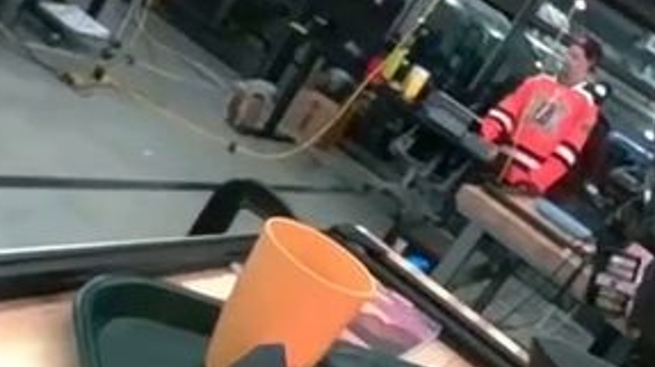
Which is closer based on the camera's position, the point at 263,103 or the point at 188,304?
the point at 188,304

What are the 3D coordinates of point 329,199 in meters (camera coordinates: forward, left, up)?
(4.620, -0.016, -0.107)

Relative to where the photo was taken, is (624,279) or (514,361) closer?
(624,279)

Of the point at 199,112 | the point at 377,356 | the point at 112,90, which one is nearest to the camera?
the point at 377,356

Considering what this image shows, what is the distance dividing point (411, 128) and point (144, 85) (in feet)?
5.75

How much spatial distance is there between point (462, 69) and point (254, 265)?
4661mm

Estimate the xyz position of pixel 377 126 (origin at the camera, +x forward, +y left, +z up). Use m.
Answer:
(5.164, -0.349, 0.384)

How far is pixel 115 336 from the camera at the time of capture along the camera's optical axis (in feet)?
1.44

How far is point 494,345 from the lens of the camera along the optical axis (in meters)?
0.82

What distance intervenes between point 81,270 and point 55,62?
12.679ft

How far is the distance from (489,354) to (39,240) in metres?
1.91

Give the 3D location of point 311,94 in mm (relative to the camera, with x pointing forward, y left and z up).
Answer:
(5213, 108, 607)

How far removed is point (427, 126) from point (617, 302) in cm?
430.9

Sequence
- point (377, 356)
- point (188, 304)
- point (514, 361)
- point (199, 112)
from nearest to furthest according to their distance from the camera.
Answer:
point (188, 304), point (377, 356), point (514, 361), point (199, 112)

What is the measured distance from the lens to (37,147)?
298.7 centimetres

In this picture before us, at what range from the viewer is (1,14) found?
3.89 meters

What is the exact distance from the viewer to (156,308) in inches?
18.89

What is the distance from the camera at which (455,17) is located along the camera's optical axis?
16.046 feet

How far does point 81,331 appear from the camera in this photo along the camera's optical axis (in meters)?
0.39

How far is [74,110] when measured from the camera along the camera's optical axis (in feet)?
11.87

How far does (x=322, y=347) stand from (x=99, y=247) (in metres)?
0.17

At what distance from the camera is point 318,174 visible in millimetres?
5024

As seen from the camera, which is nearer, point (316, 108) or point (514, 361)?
point (514, 361)
